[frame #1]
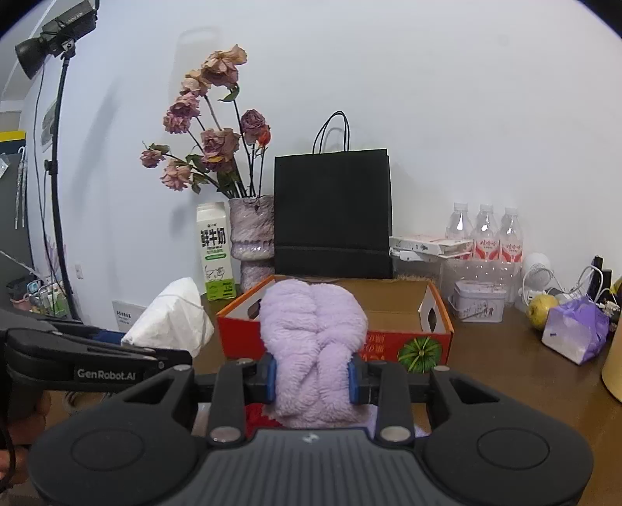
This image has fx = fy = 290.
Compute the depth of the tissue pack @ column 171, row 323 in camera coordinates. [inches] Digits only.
7.7
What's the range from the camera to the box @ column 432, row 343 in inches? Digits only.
13.2
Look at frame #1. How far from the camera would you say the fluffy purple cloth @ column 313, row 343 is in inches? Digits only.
4.8
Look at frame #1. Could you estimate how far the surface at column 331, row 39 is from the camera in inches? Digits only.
21.9
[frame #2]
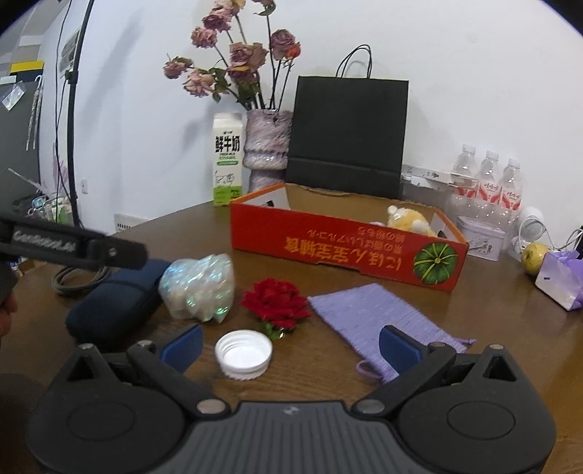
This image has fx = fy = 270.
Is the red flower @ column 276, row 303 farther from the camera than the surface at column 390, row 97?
Nope
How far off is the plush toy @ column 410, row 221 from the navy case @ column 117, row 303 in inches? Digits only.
13.3
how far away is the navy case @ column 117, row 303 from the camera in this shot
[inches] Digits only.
8.1
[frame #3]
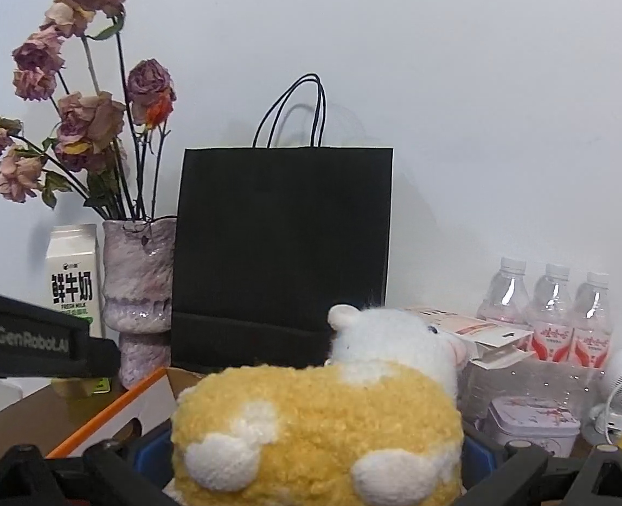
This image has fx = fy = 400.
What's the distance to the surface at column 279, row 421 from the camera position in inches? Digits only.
3.8
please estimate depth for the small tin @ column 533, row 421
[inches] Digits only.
14.1
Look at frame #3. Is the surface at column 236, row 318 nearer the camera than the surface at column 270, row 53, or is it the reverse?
surface at column 236, row 318
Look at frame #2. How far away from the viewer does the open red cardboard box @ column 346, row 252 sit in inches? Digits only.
13.6
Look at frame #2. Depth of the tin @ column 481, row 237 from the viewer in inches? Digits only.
17.5
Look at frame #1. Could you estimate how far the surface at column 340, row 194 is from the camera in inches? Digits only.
22.3
